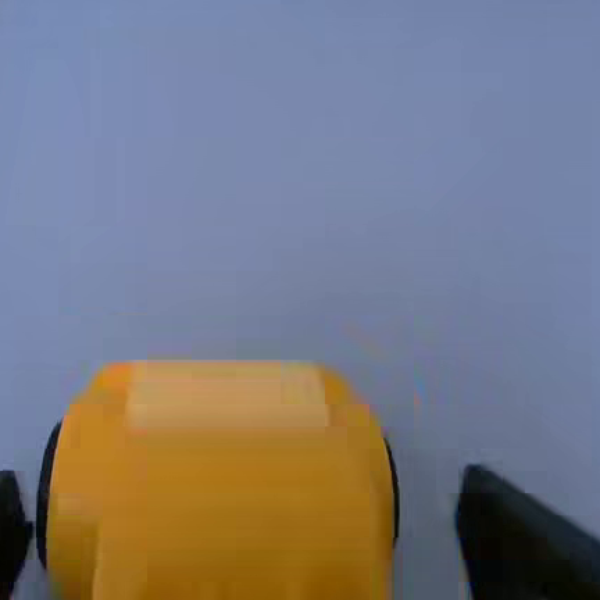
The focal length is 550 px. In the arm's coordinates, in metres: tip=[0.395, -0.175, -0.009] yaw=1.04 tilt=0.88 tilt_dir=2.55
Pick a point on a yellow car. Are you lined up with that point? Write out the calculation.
Yellow car: at (221, 515)
Going straight down, the gripper lands at: (241, 499)
Error right in the image ≈ -0.005 m
Error up in the image ≈ -0.004 m
Image right, in the arm's axes = (cos(yaw), sin(yaw)) = (cos(1.04), sin(1.04)) = (0.506, 0.862)
Image up, in the arm's axes = (-sin(yaw), cos(yaw)) = (-0.862, 0.506)
Move = error right × image right + error up × image up = -0.005 × (0.506, 0.862) + (-0.004) × (-0.862, 0.506) = (0.001, -0.006) m
Goal = tip + move = (0.395, -0.175) + (0.001, -0.006) = (0.396, -0.181) m
Distance to move = √(0.001² + (-0.006)²) = 0.006 m
Lined up (within 0.02 m)? 0.006 < 0.02, so yes
